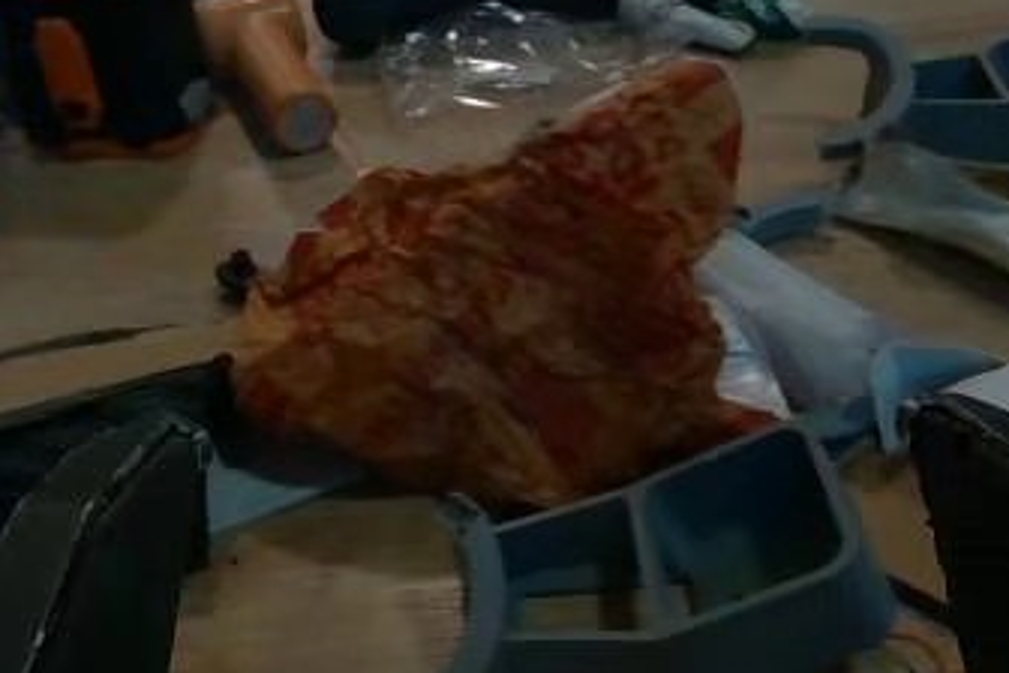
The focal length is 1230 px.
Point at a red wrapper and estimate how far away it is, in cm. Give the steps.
Pixel: (506, 310)
Edges: (250, 421), (714, 246)
Size in the image = √((714 − 250)² + (421 − 246)²) = 496 px
Actual size ≈ 13.2 cm
Distance = focal length × actual size / size in the image = 1230 × 13.2 / 496 = 32.7 cm
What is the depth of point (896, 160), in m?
0.400
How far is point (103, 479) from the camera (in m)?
0.090
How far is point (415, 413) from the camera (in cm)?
31.9
